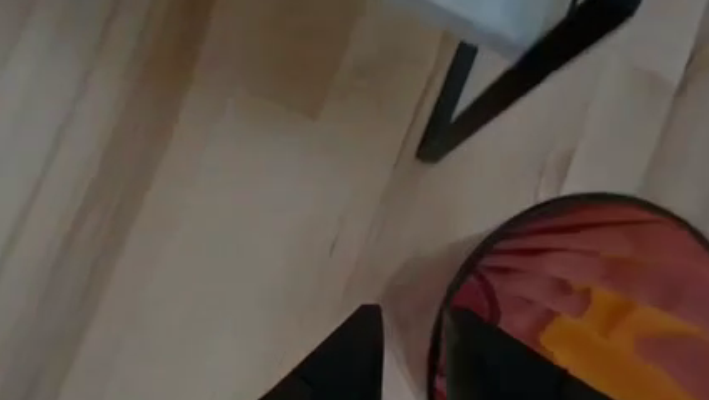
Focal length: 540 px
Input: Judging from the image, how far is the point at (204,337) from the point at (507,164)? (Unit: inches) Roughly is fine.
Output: 7
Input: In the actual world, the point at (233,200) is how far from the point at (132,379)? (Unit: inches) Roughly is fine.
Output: 4
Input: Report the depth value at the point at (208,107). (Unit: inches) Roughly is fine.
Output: 11
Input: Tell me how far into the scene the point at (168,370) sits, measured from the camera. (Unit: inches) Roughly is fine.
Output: 11
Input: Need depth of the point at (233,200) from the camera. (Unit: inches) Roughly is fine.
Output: 11
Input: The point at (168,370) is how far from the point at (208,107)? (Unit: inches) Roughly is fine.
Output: 5
